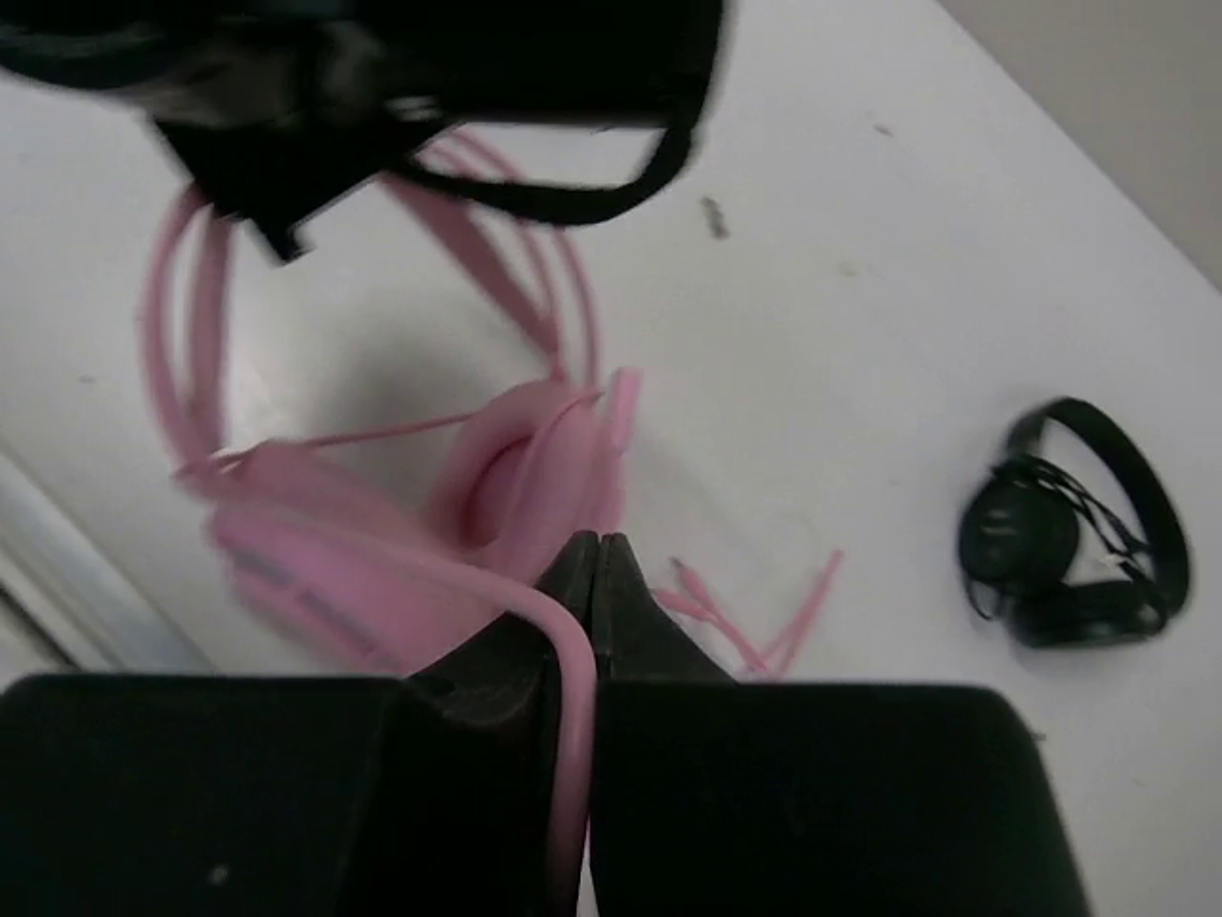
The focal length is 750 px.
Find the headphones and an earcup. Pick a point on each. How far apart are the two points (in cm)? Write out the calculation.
Headphones: pixel (1020, 533), depth ≈ 42.7 cm
Earcup: pixel (1096, 612), depth ≈ 41.5 cm
Difference across the image ≈ 5.6 cm
Depth difference = 42.7 − 41.5 = 1.2 cm
Total distance = √(difference across the image² + depth difference²) = √(5.6² + 1.2²) = 5.7 cm
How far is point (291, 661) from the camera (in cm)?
35.8
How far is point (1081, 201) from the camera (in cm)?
58.6
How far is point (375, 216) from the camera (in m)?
0.428
